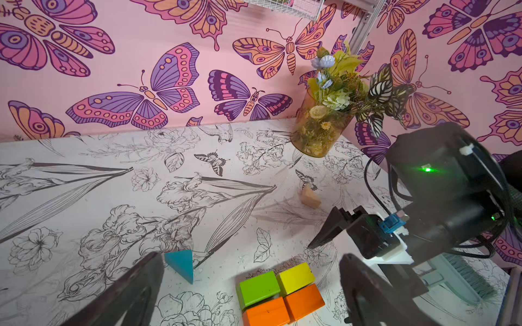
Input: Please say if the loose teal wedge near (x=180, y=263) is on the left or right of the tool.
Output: left
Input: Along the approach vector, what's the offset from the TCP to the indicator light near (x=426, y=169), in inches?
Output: about 4 inches
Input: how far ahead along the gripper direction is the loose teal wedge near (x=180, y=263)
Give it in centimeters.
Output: about 12 centimeters
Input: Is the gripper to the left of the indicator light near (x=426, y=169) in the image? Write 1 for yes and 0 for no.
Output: 1
